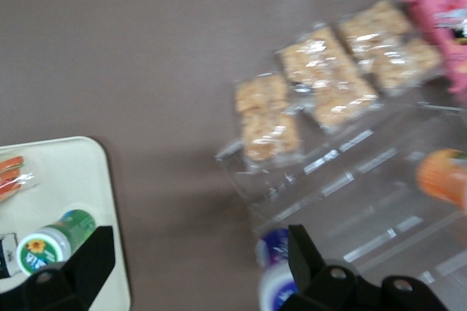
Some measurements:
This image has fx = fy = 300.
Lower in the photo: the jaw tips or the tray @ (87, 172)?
the jaw tips
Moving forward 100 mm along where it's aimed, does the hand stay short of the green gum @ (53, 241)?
yes
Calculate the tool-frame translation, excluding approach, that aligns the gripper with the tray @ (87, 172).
left by 175 mm, down by 43 mm
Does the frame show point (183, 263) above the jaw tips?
no
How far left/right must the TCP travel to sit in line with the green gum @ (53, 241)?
left by 181 mm
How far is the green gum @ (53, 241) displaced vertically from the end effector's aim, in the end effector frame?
down by 98 mm
